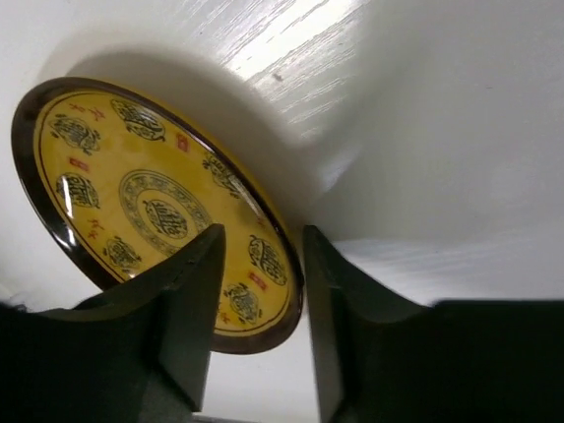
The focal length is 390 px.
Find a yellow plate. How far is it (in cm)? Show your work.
Pixel: (124, 181)
Opposite edges: (18, 106), (296, 323)
Size in pixels = √((296 - 18)² + (323 - 106)²) = 353 px
Actual size ≈ 14.3 cm
Depth = focal length × actual size / size in pixels = 390 × 14.3 / 353 = 15.8 cm
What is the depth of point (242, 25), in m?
0.112
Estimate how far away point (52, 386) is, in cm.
4.3
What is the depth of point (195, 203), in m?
0.154
